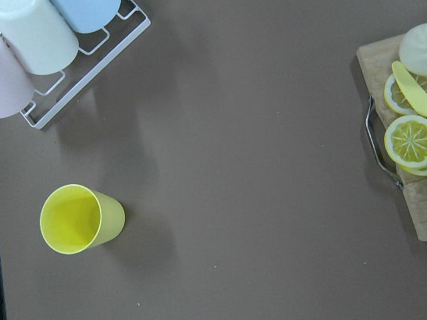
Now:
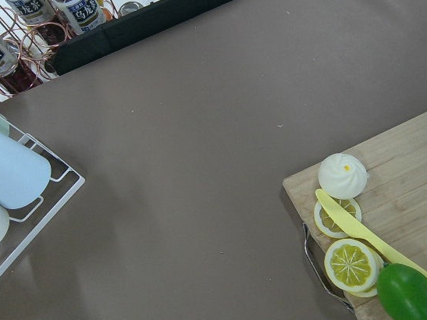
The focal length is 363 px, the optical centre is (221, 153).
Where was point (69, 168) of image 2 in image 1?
[136, 7]
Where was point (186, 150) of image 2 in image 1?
[257, 4]
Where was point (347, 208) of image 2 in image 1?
[423, 86]
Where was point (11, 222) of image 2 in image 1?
[79, 52]
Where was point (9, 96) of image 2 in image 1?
out of view
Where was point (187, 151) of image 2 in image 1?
[259, 5]
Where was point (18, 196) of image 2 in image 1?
[87, 20]
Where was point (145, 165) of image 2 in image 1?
[212, 15]
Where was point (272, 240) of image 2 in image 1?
[333, 109]
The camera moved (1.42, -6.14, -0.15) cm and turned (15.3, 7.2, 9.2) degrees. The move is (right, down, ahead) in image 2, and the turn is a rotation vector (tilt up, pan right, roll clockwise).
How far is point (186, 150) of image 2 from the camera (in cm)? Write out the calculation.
In image 1: (257, 4)
Lens distortion: small
Corrected for the turn = (257, 4) rotated by (-15.3, -7.2, -9.2) degrees = (195, 108)
Shift in y = 108 - 150 = -42 px
Pixels from centre = 108 - 153 = -45 px
Depth = (focal length * move down - pixels from centre * move ahead) / shift = (363 * (-6.14) - (-45) * (-0.15)) / (-42) = (-2228.82 - 6.75) / (-42) = -2235.57 / (-42) = 53.2 cm
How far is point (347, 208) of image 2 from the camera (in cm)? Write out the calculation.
In image 1: (423, 86)
Lens distortion: small
Corrected for the turn = (423, 86) rotated by (-15.3, -7.2, -9.2) degrees = (359, 159)
Shift in y = 159 - 208 = -49 px
Pixels from centre = 159 - 153 = 6 px
Depth = (focal length * move down - pixels from centre * move ahead) / shift = (363 * (-6.14) - 6 * (-0.15)) / (-49) = (-2228.82 - (-0.9)) / (-49) = -2227.92 / (-49) = 45.5 cm
